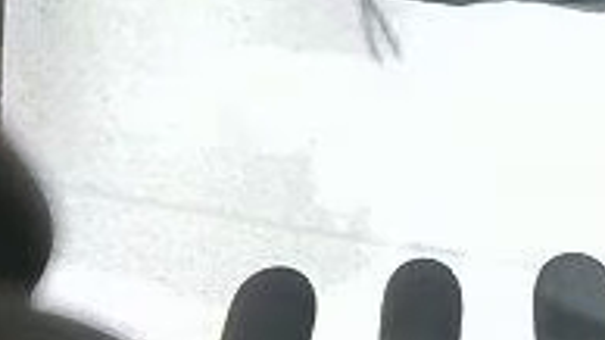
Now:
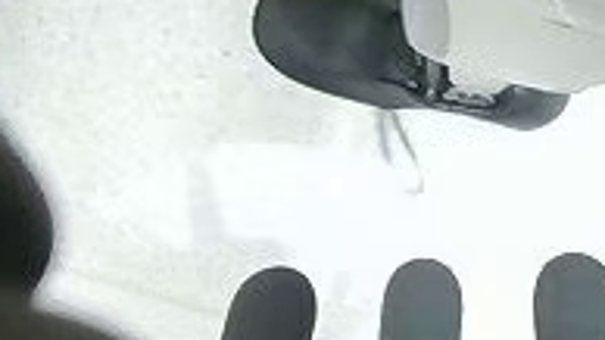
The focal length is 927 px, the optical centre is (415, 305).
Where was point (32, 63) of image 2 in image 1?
[99, 6]
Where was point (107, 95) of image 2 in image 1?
[176, 28]
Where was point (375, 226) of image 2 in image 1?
[458, 126]
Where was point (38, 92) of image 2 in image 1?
[109, 34]
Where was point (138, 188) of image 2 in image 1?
[220, 119]
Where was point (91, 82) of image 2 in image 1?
[159, 17]
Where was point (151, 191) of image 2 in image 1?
[232, 120]
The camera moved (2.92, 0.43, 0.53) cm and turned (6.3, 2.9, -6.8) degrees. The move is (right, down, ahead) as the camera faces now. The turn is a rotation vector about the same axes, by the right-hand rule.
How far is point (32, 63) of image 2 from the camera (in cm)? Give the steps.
Same point in image 1: (99, 6)
Lens distortion: small
Without the rotation = (99, 6) rotated by (-6.3, -2.9, 6.8) degrees = (88, 74)
Disparity in x = 88 − 32 = 56 px
Pixels from centre = 88 − 415 = -327 px
Depth = (focal length × move right − pixels from centre × move ahead) ÷ disparity = (927 × 2.92 − (-327) × 0.53) ÷ 56 = (2706.84 − (-173.31)) ÷ 56 = 2880.15 ÷ 56 = 51.4 cm
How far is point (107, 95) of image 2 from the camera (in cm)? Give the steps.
Same point in image 1: (176, 28)
Lens distortion: small
Without the rotation = (176, 28) rotated by (-6.3, -2.9, 6.8) degrees = (161, 104)
Disparity in x = 161 − 107 = 54 px
Pixels from centre = 161 − 415 = -254 px
Depth = (focal length × move right − pixels from centre × move ahead) ÷ disparity = (927 × 2.92 − (-254) × 0.53) ÷ 54 = (2706.84 − (-134.62)) ÷ 54 = 2841.46 ÷ 54 = 52.6 cm
